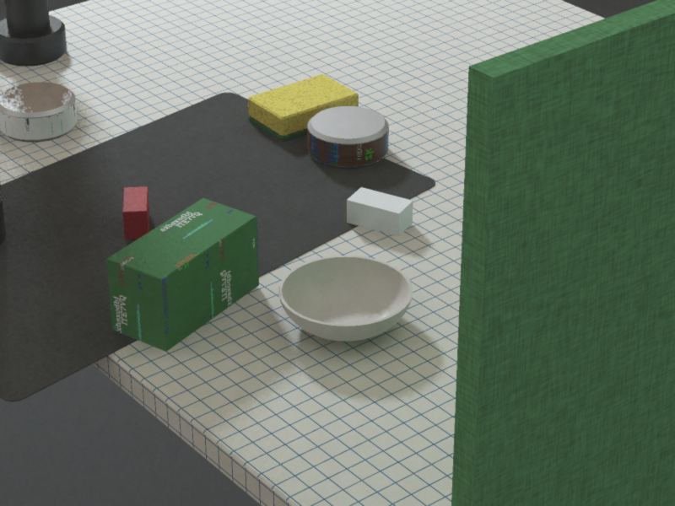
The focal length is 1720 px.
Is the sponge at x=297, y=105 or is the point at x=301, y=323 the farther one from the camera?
sponge at x=297, y=105

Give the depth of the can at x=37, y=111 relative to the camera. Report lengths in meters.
1.82

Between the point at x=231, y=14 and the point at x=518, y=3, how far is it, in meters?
0.36

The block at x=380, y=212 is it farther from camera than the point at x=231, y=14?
No.

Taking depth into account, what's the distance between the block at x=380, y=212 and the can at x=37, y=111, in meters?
0.41

